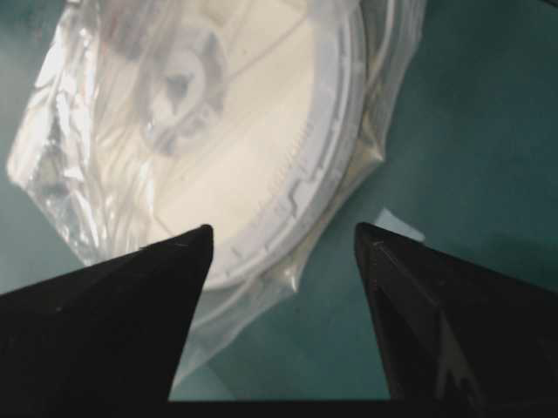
- need distance the spot at pixel (x=125, y=216) to the spot at pixel (x=51, y=69)
A. 4.4 in
B. 8.3 in
- A. 4.4 in
- depth of the spot at pixel (x=229, y=264)
A. 20.0 in
B. 42.7 in
C. 91.3 in
D. 9.3 in
- D. 9.3 in
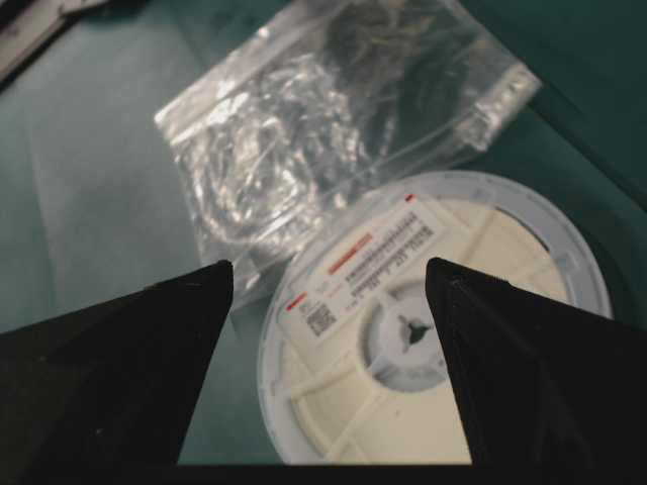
- need distance the spot at pixel (x=316, y=301) to the spot at pixel (x=481, y=309)
A. 18.1 in
B. 32.8 in
C. 59.7 in
D. 9.9 in
- D. 9.9 in
- depth of the spot at pixel (x=232, y=363)
A. 15.0 in
B. 31.6 in
- A. 15.0 in
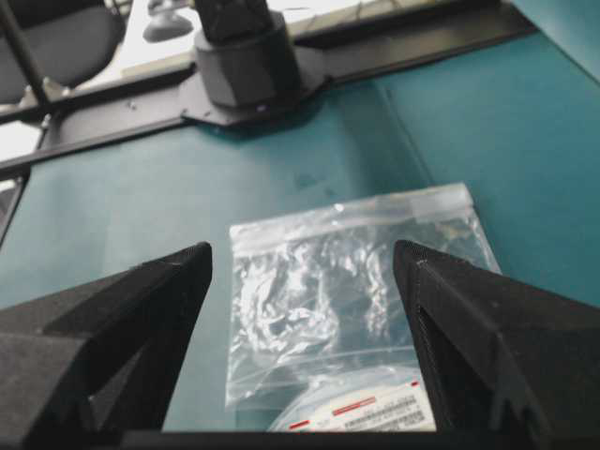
- need distance the spot at pixel (x=514, y=316) to the spot at pixel (x=195, y=240)
A. 4.7 in
B. 44.3 in
C. 21.0 in
D. 9.9 in
- C. 21.0 in
- depth of the spot at pixel (x=580, y=280)
A. 18.5 in
B. 72.8 in
C. 46.1 in
D. 29.2 in
- A. 18.5 in
